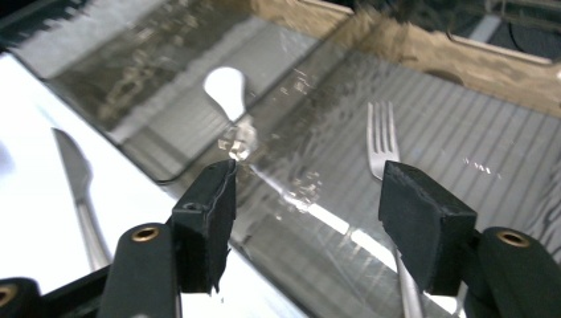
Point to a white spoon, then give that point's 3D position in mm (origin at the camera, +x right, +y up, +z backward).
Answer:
[226, 89], at (-54, 70, -291)

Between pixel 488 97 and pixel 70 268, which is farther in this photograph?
pixel 488 97

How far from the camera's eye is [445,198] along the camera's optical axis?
2.90 inches

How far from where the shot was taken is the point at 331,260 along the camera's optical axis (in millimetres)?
200

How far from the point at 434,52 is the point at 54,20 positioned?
0.436 metres

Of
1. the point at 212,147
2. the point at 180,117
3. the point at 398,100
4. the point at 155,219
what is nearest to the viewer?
the point at 212,147

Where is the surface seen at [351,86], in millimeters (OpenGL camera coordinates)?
(58, 59, -236)

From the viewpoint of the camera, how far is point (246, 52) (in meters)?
0.344

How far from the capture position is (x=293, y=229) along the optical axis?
0.216 m

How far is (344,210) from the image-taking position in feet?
0.713

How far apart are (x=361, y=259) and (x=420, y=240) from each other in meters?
0.131

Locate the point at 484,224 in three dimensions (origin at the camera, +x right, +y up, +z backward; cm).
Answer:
(14.2, -4.5, -19.7)

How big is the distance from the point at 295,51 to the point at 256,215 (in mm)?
202

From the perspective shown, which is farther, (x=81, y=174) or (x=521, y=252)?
(x=81, y=174)

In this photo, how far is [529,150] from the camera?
0.221 meters

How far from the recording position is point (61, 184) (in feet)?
0.915

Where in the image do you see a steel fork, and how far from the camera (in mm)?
(385,137), 243 mm

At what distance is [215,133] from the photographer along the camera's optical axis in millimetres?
281

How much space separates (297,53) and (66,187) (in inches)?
10.81
